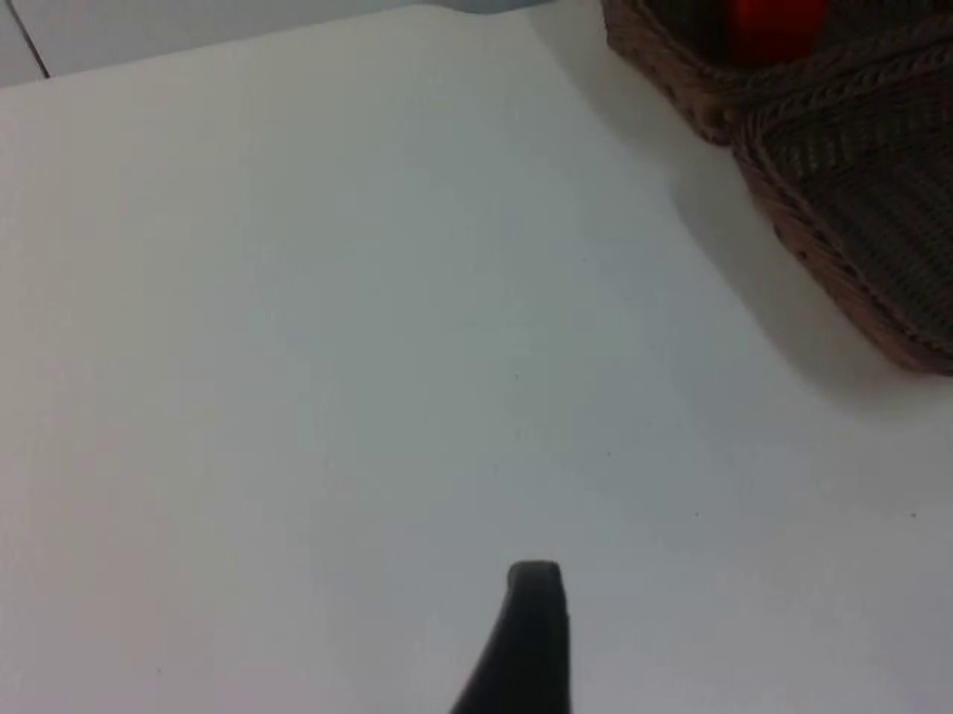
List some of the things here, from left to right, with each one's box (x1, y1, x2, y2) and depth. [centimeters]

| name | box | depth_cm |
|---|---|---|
| brown wicker basket | [602, 0, 953, 144] | 53.0 |
| red object | [728, 0, 826, 67] | 58.1 |
| brown wicker basket | [733, 42, 953, 373] | 55.3 |

